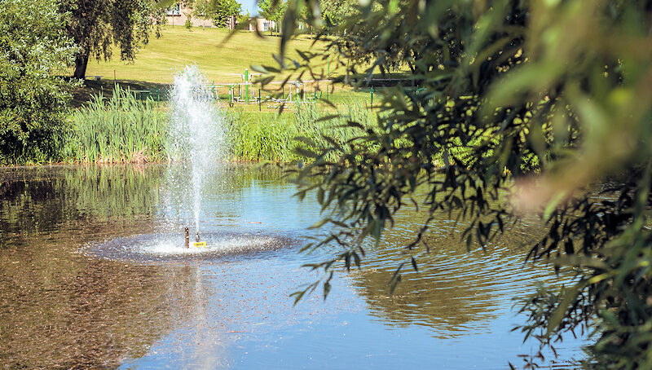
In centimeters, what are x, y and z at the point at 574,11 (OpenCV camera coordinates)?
(44, -31, 149)

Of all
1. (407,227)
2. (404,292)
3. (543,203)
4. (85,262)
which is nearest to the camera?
(543,203)

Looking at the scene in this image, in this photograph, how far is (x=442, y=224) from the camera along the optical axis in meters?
14.4

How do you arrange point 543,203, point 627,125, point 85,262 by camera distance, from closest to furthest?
point 627,125, point 543,203, point 85,262

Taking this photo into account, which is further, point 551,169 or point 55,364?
point 55,364

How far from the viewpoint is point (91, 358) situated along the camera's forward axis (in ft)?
23.2

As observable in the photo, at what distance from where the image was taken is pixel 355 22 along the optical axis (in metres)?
4.01

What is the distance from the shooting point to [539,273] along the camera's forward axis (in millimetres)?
10031

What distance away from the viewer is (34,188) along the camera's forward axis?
20.6m

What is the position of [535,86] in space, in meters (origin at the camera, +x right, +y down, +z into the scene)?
(0.45, -0.21, 1.80)

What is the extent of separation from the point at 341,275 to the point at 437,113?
667cm

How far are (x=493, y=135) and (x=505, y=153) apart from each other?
1.82m

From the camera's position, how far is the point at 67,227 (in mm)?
14656

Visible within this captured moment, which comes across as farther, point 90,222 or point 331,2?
point 331,2

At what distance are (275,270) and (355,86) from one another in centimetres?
677

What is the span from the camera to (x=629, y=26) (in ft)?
5.24

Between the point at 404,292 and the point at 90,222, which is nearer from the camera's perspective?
the point at 404,292

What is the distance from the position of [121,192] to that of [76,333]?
11983mm

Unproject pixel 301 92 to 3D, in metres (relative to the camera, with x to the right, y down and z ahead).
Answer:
(-0.14, -0.55, 4.95)

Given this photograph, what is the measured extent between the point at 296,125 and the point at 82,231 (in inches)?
506

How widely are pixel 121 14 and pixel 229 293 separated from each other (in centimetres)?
3905

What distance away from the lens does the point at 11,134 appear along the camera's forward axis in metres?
26.2

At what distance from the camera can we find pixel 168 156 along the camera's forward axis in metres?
27.2
